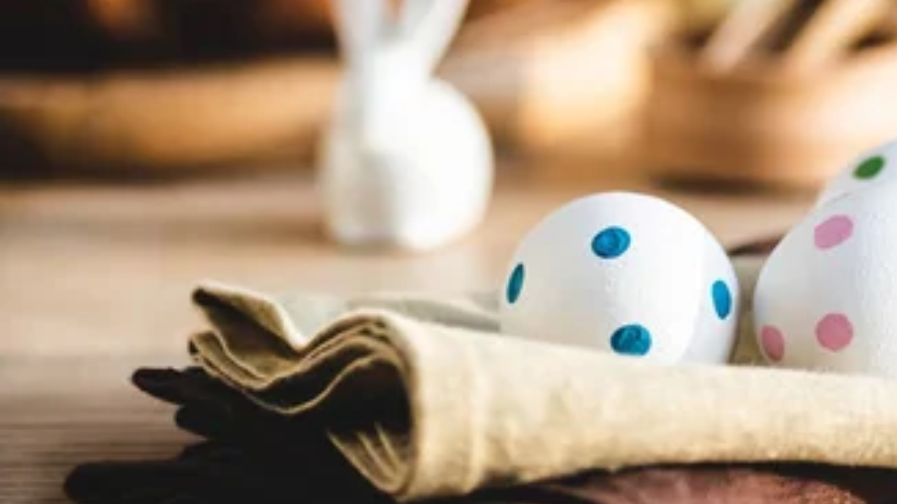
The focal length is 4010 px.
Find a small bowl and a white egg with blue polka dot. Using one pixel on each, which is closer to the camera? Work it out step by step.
Small bowl: pixel (782, 111), depth ≈ 95.1 cm
White egg with blue polka dot: pixel (623, 282), depth ≈ 74.4 cm
Comparison: 74.4 < 95.1
Closer: white egg with blue polka dot
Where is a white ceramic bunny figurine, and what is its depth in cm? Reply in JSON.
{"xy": [397, 89], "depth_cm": 93.8}
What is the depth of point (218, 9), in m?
1.005
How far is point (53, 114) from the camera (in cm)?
99.5
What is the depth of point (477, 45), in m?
1.048
